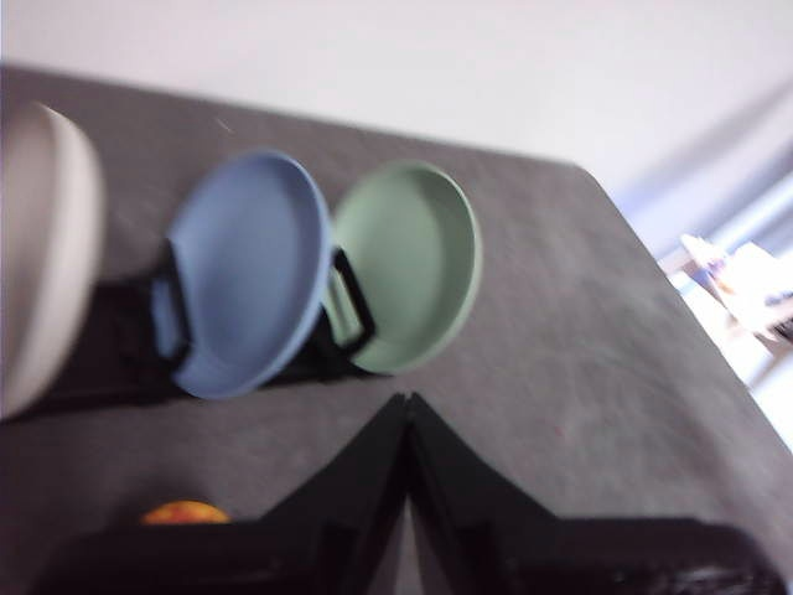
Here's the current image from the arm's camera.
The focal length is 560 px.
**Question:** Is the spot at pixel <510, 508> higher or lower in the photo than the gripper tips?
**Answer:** lower

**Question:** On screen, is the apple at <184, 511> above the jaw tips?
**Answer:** no

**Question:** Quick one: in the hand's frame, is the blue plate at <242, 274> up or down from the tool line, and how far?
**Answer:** 2.9 inches down

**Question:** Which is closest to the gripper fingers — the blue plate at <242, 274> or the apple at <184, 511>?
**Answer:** apple

